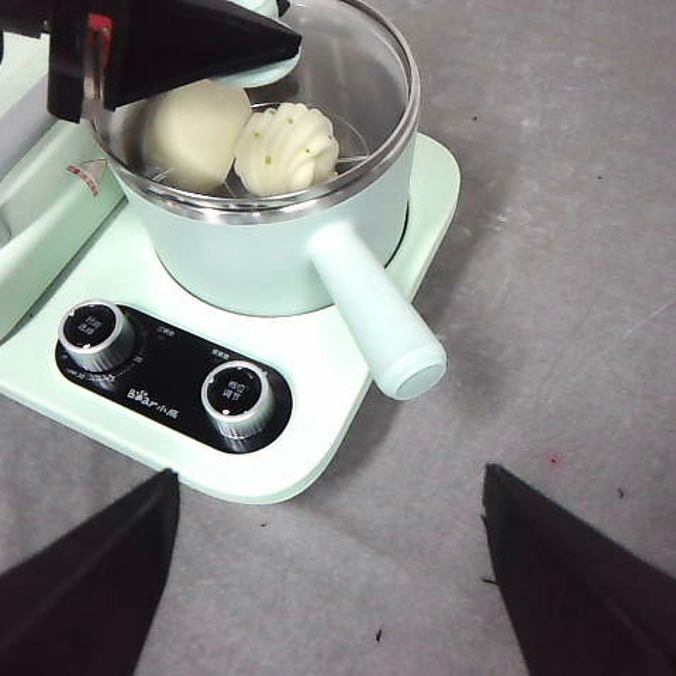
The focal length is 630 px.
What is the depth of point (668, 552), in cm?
32.7
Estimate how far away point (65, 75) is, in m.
0.249
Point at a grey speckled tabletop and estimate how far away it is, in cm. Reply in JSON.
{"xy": [599, 213], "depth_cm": 43.9}
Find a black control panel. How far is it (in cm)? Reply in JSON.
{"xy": [171, 379], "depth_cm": 32.6}
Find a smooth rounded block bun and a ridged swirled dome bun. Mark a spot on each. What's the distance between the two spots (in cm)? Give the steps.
Smooth rounded block bun: pixel (195, 130), depth ≈ 32.6 cm
Ridged swirled dome bun: pixel (286, 148), depth ≈ 32.1 cm
Gap in the image plane ≈ 4.8 cm
Depth gap = 32.6 - 32.1 = 0.5 cm
Distance = √(gap in the image plane² + depth gap²) = √(4.8² + 0.5²) = 4.8 cm
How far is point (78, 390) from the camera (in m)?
0.327
